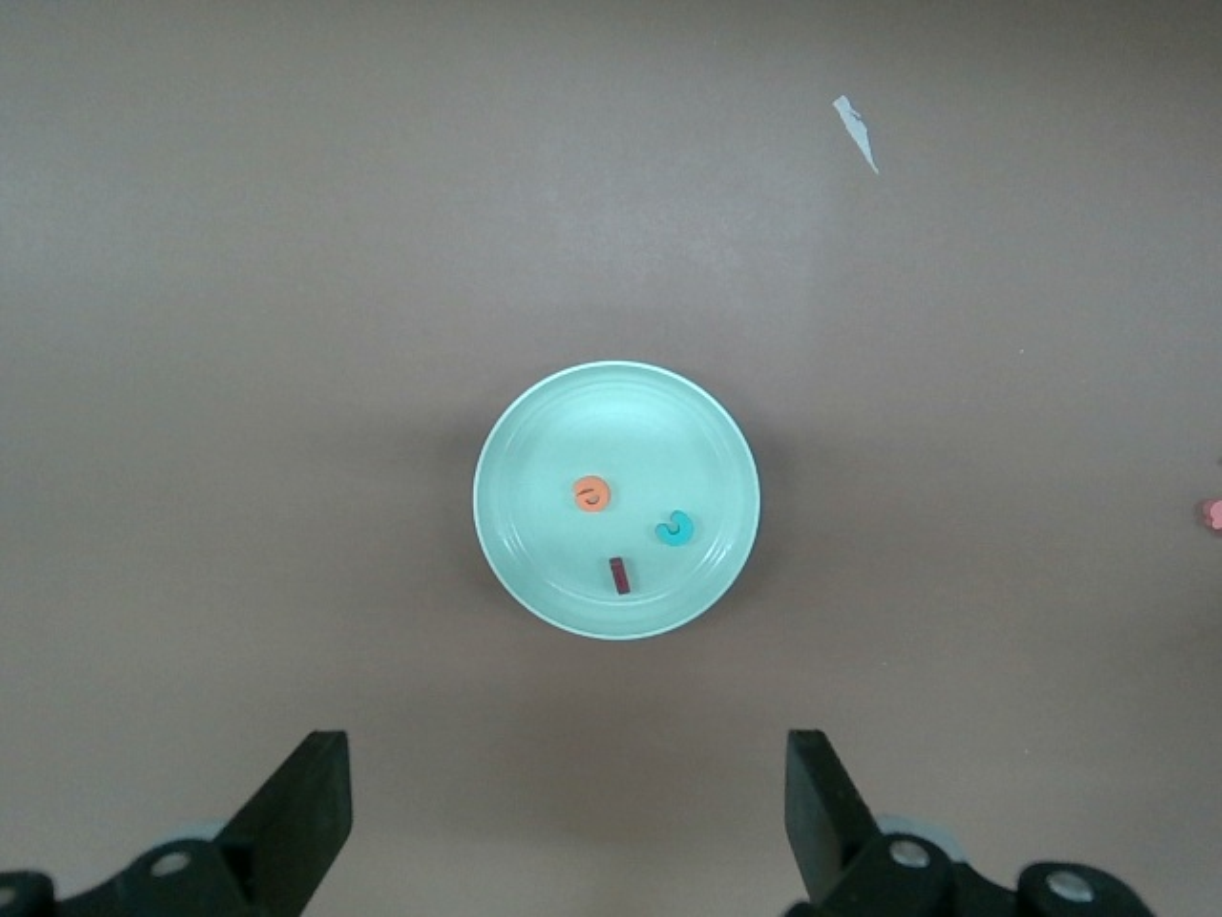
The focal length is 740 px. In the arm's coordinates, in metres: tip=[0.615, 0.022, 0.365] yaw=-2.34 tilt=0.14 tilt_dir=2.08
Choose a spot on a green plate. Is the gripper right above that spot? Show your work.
Green plate: pixel (631, 425)
Where the gripper would land: (623, 438)
Gap right in the image ~ 0.005 m
Gap up in the image ~ 0.009 m
Image right, in the arm's axes = (cos(yaw), sin(yaw)) = (cos(-2.34), sin(-2.34)) = (-0.696, -0.718)
Image up, in the arm's axes = (-sin(yaw), cos(yaw)) = (0.718, -0.696)
Move = gap right * image right + gap up * image up = 0.005 * (-0.696, -0.718) + 0.009 * (0.718, -0.696) = (0.003, -0.010) m
Target = tip + move = (0.615, 0.022) + (0.003, -0.010) = (0.618, 0.012) m
Distance to move = sqrt(0.003**2 + (-0.010)**2) = 0.010 m
Lined up (within 0.02 m)? 0.010 < 0.02, so yes
